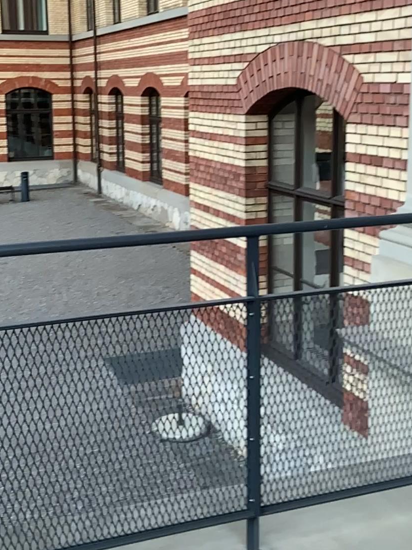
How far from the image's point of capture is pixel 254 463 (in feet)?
8.10

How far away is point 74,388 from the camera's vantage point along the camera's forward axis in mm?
2216

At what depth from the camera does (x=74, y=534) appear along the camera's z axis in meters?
2.32

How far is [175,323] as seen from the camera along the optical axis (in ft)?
7.52

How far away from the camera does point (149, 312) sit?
2.25m

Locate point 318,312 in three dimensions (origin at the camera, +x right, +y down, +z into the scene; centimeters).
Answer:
(34, 11, 248)

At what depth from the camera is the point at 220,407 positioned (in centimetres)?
241

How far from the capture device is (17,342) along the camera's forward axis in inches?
83.6

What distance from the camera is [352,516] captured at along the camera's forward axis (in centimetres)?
273

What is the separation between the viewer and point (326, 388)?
254 cm
